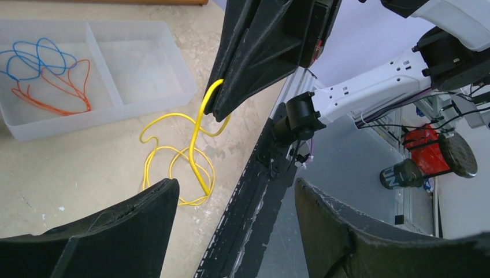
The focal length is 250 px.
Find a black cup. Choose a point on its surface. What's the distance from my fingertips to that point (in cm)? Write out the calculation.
Where the fingertips would meet: at (235, 183), depth ≈ 14.8 cm
Black cup: at (402, 175), depth ≈ 71.9 cm
Forward = object depth - fingertip depth = 71.9 - 14.8 = 57.1 cm
Right of the fingertips ≈ 45.6 cm
Down from the fingertips ≈ 7.4 cm
Total distance = sqrt(forward^2 + right^2 + down^2) = sqrt(57.1^2 + 45.6^2 + 7.4^2) = 73.4 cm
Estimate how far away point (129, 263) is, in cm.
8.7
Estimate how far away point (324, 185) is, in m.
0.65
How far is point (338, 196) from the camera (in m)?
0.66
